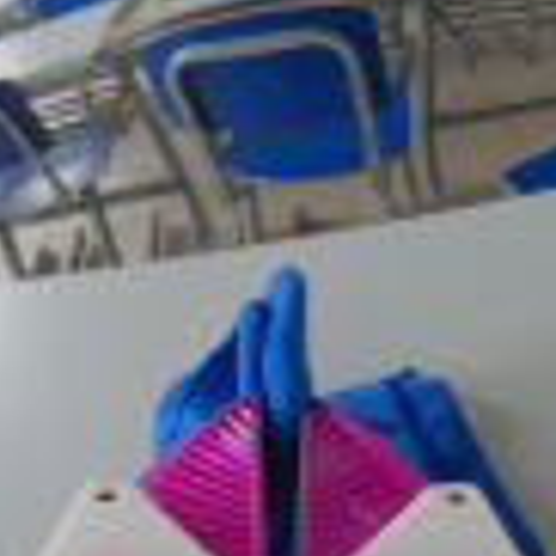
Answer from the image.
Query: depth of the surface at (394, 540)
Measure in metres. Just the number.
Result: 0.088
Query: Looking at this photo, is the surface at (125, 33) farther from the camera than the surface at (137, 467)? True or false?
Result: true
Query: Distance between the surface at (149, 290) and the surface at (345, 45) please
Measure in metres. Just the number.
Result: 0.486
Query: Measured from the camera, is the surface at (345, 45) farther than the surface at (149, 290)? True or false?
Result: true
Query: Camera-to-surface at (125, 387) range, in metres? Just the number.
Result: 0.354
